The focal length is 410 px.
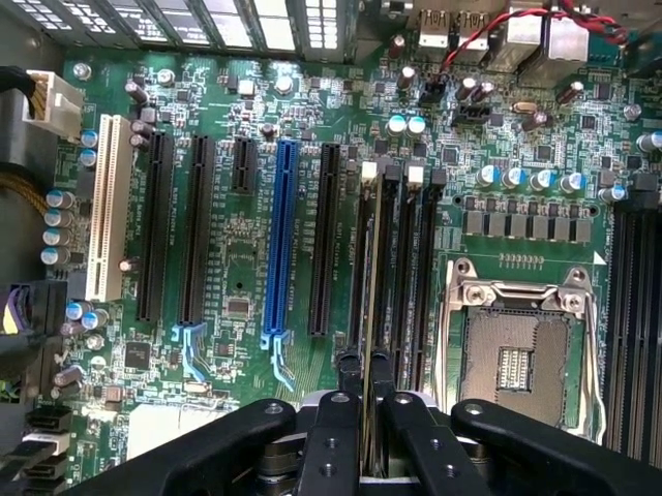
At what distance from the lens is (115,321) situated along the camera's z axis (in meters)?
0.198

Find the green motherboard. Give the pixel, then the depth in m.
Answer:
[238,258], 0.198 m

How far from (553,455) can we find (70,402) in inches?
8.25

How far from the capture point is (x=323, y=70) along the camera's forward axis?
0.199 meters

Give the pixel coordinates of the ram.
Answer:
[369, 258]

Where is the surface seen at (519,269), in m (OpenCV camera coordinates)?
(0.092, 0.008, 0.196)

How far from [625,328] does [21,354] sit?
25.5cm

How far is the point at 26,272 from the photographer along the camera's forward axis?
0.622 feet

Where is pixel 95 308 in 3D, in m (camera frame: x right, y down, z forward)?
(-0.115, 0.027, 0.198)

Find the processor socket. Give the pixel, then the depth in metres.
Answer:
[517,362], 0.194 metres

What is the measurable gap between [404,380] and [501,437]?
3.90 inches

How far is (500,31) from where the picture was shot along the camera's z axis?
176mm

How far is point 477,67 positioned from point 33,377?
25.1cm

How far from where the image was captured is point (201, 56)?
199mm

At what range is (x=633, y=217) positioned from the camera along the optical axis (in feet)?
0.632

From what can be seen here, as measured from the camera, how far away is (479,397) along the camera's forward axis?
0.193 meters

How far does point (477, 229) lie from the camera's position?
0.192 meters

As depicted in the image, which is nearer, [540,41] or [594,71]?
[540,41]
